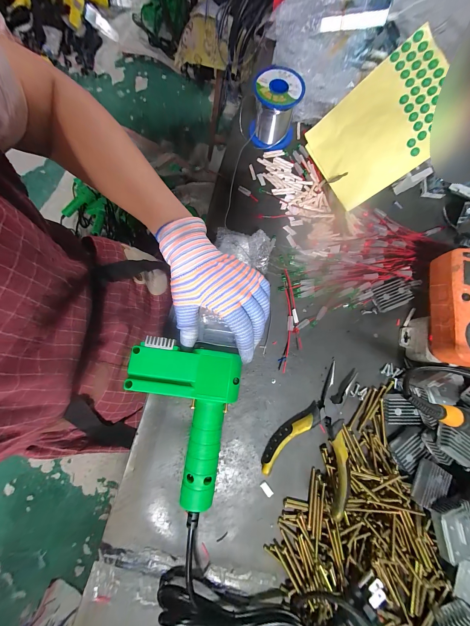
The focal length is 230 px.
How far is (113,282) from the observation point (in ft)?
1.11

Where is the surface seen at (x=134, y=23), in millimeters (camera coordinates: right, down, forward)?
(-635, -1828, 1433)

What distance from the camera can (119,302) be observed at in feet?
1.11

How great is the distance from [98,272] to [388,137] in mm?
432

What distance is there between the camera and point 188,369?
0.23 m

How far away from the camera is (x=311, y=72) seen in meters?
0.32

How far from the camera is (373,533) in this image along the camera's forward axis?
24.4 centimetres

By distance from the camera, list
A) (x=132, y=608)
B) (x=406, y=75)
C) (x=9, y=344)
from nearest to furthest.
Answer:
1. (x=9, y=344)
2. (x=132, y=608)
3. (x=406, y=75)

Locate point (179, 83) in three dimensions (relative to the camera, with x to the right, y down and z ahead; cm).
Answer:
(-33.7, -139.5, 138.0)

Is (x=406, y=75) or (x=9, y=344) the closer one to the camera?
(x=9, y=344)

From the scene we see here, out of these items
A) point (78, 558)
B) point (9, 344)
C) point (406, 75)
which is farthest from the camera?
point (78, 558)

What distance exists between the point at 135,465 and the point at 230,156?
1.400 feet

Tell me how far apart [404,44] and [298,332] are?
361 millimetres

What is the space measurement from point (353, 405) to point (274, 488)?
5.31 inches

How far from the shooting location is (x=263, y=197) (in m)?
0.33

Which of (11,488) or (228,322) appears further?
(11,488)

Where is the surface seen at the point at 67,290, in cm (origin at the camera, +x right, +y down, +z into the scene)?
(-17.5, -2.3, 23.7)

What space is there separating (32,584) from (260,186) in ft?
5.13

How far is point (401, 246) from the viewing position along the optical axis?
318mm

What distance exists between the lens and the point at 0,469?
92.0 centimetres

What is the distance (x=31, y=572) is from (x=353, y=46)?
1769mm

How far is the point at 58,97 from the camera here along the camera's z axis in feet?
0.68

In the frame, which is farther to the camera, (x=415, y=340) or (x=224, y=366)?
(x=415, y=340)
